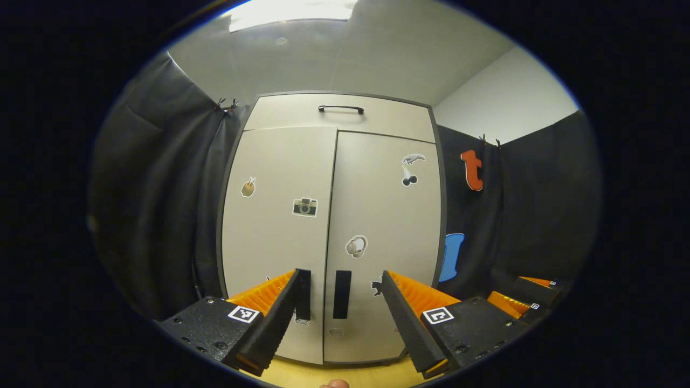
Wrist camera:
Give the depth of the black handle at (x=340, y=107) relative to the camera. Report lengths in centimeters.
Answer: 38.6 centimeters
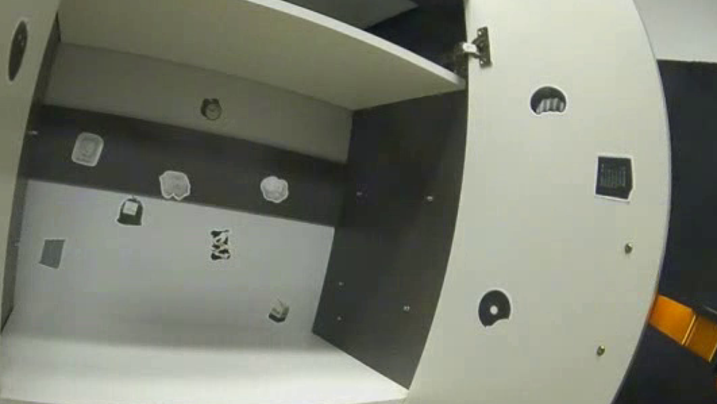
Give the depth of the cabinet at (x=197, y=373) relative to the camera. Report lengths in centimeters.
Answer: 38.8 centimeters
